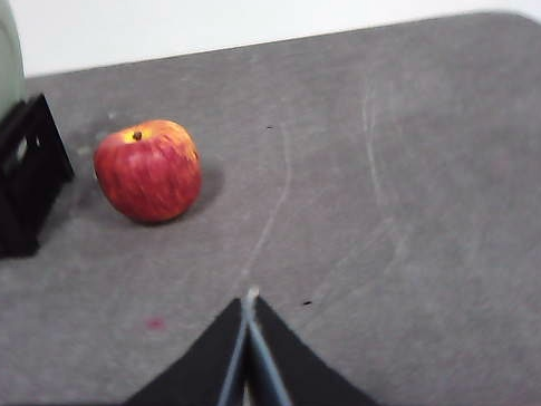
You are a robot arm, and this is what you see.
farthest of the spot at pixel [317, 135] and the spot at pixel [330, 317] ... The spot at pixel [317, 135].
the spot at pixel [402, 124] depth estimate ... 46.5cm.
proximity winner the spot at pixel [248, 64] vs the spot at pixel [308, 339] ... The spot at pixel [308, 339].
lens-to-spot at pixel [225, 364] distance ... 9.1cm.
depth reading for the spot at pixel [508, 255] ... 30.6cm.
